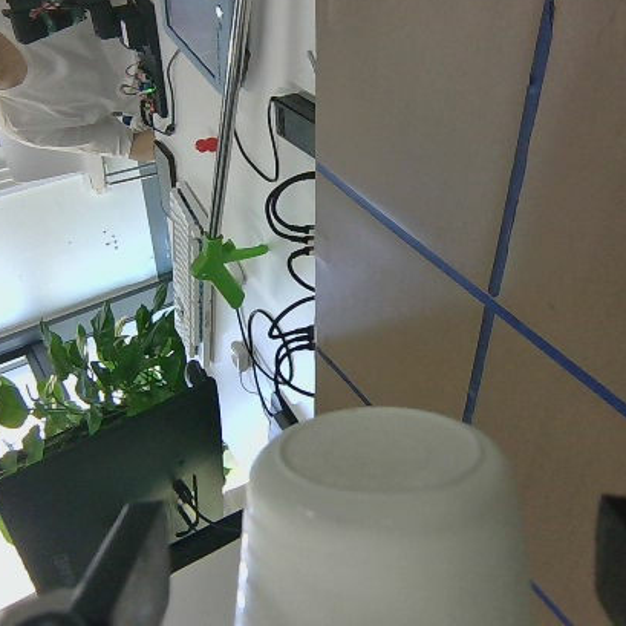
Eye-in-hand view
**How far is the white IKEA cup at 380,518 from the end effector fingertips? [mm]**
Roughly 29 millimetres.

